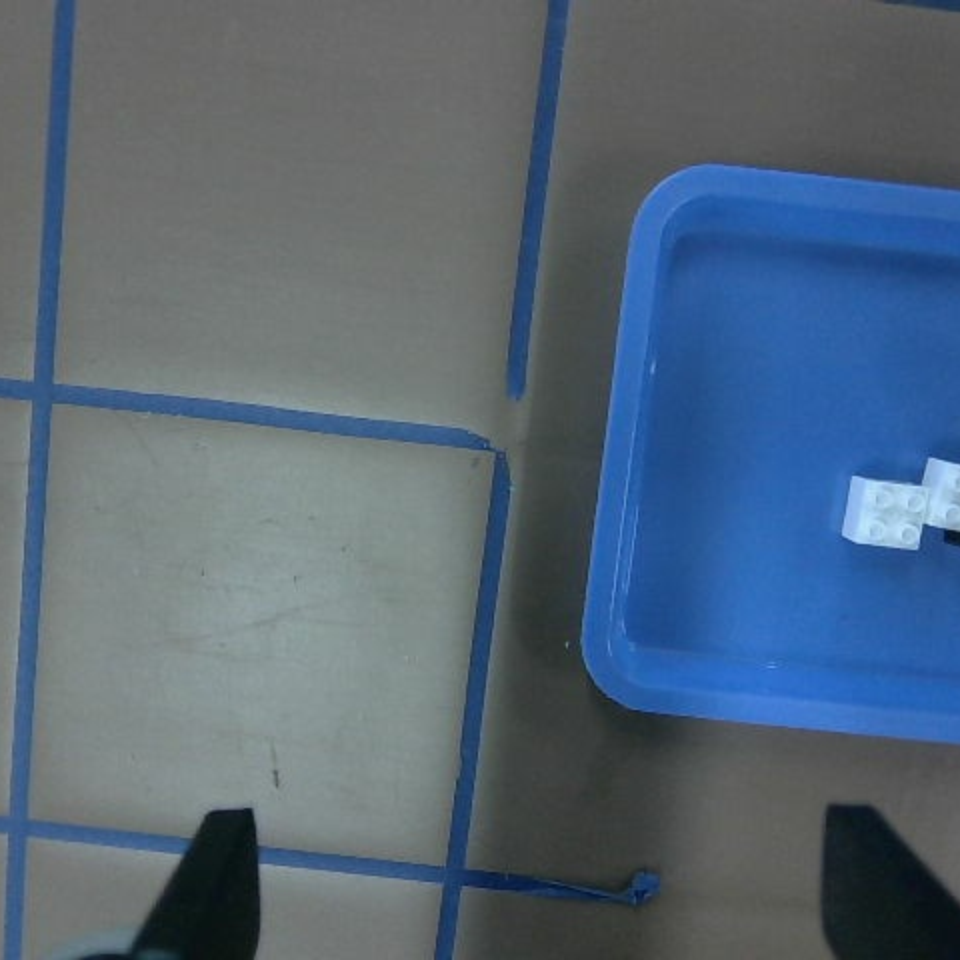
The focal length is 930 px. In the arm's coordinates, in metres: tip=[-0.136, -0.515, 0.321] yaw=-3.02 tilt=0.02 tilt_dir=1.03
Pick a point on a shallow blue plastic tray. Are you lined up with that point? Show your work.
Shallow blue plastic tray: pixel (821, 331)
Going straight down, the gripper lands at: (504, 517)
Gap right in the picture ≈ 0.161 m
Gap up in the picture ≈ 0.095 m
Picture right, in the arm's axes = (cos(yaw), sin(yaw)) = (cos(-3.02), sin(-3.02)) = (-0.993, -0.121)
Picture up, in the arm's axes = (-sin(yaw), cos(yaw)) = (0.121, -0.993)
Move = gap right · picture right + gap up · picture up = 0.161 · (-0.993, -0.121) + 0.095 · (0.121, -0.993) = (-0.148, -0.114) m
Goal = tip + move = (-0.136, -0.515) + (-0.148, -0.114) = (-0.284, -0.629) m
Distance to move = √((-0.148)² + (-0.114)²) = 0.187 m
Lined up (within 0.02 m)? 0.187 ≥ 0.02, so no
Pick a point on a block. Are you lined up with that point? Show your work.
Block: pixel (883, 511)
Going straight down, the gripper lands at: (504, 517)
Gap right in the picture ≈ 0.188 m
Gap up in the picture ≈ 0.005 m
Picture right, in the arm's axes = (cos(yaw), sin(yaw)) = (cos(-3.02), sin(-3.02)) = (-0.993, -0.121)
Picture up, in the arm's axes = (-sin(yaw), cos(yaw)) = (0.121, -0.993)
Move = gap right · picture right + gap up · picture up = 0.188 · (-0.993, -0.121) + 0.005 · (0.121, -0.993) = (-0.186, -0.028) m
Goal = tip + move = (-0.136, -0.515) + (-0.186, -0.028) = (-0.322, -0.543) m
Distance to move = √((-0.186)² + (-0.028)²) = 0.188 m
Lined up (within 0.02 m)? 0.188 ≥ 0.02, so no
